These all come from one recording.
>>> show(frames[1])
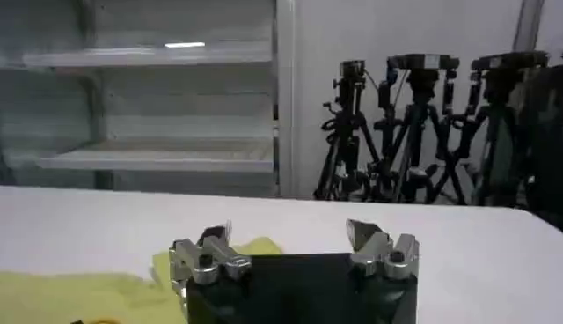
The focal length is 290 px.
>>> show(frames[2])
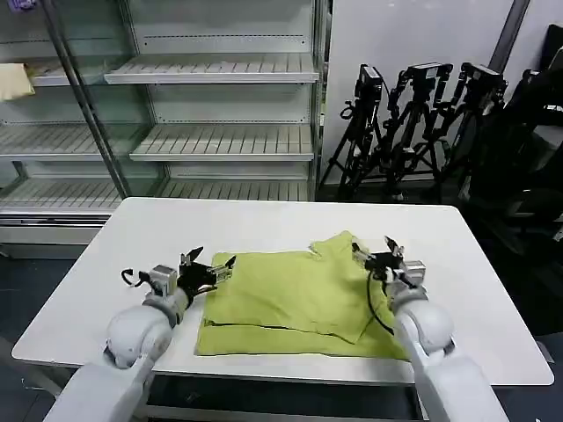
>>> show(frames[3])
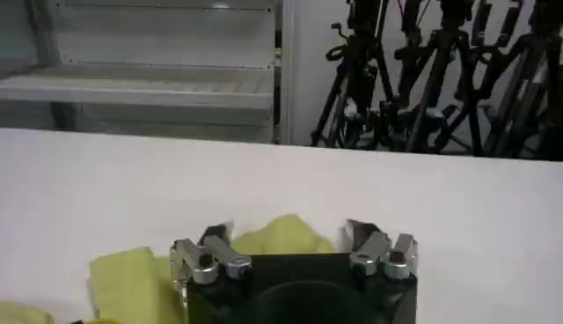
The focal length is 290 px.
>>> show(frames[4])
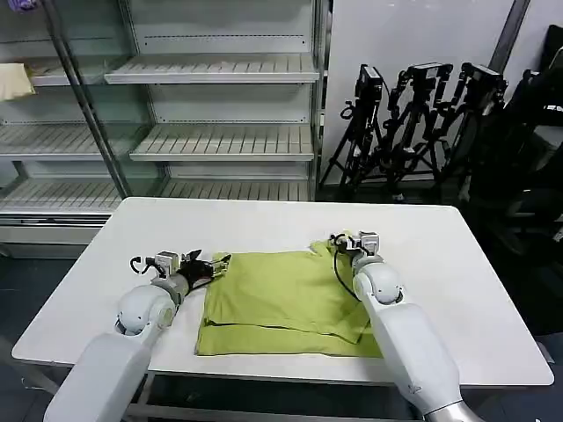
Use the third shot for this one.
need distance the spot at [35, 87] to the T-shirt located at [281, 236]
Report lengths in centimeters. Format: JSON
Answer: {"result_cm": 99.3}
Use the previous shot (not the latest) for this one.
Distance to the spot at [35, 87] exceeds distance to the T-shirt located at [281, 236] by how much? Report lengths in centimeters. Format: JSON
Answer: {"result_cm": 62.5}
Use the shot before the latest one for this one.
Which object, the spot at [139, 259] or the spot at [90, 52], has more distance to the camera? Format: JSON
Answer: {"result": "spot at [90, 52]"}
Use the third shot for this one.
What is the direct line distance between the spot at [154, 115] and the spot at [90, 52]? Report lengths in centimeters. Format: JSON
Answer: {"result_cm": 33.1}
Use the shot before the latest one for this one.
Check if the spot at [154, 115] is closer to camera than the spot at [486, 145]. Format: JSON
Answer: {"result": false}
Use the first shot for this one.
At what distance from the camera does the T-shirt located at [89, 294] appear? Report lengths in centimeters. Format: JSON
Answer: {"result_cm": 28.2}
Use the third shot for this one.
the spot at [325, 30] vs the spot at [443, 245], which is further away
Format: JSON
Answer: {"result": "spot at [325, 30]"}
